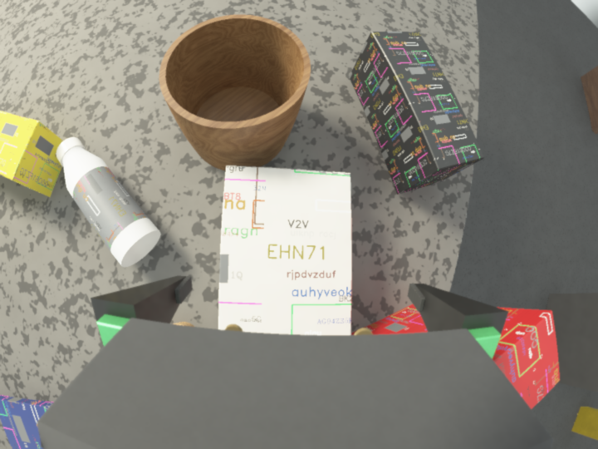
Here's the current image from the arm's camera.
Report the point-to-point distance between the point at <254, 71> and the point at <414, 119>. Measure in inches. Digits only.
6.2
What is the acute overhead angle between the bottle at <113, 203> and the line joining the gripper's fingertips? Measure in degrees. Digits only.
42
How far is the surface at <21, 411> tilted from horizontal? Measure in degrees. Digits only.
0
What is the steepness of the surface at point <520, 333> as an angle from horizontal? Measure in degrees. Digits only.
89
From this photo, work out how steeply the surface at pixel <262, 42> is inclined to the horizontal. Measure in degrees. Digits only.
89
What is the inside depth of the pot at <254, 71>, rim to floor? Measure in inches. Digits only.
3.7
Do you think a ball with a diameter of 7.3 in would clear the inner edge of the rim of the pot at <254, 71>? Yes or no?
No.
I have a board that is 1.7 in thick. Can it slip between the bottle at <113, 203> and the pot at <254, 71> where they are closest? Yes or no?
Yes.
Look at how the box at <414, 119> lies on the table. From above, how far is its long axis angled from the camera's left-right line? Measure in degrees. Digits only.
73
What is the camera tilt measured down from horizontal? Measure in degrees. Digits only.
77
